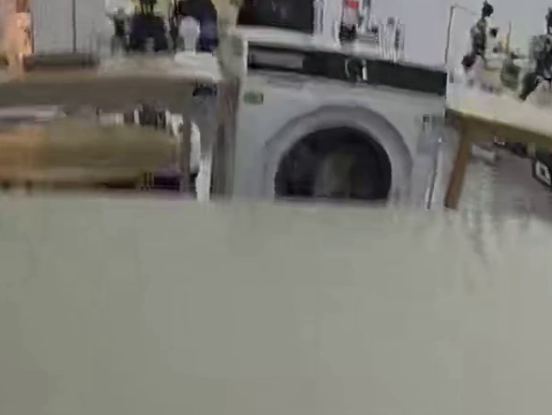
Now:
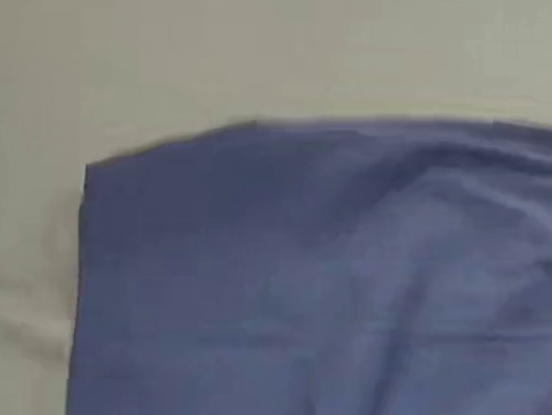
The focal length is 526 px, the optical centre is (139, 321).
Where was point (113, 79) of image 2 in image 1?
[155, 359]
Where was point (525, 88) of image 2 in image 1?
[442, 372]
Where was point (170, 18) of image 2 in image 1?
[194, 306]
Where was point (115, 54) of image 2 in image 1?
[156, 337]
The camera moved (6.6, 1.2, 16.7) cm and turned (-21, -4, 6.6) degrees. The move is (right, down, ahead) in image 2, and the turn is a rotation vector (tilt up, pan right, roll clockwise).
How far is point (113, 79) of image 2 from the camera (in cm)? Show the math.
Match in image 1: (155, 359)
Lens distortion: too large to triangulate
Estimated depth ≈ 34.9 cm
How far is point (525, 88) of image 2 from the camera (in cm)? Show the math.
Match in image 1: (442, 372)
Lens distortion: too large to triangulate
Estimated depth ≈ 31.7 cm
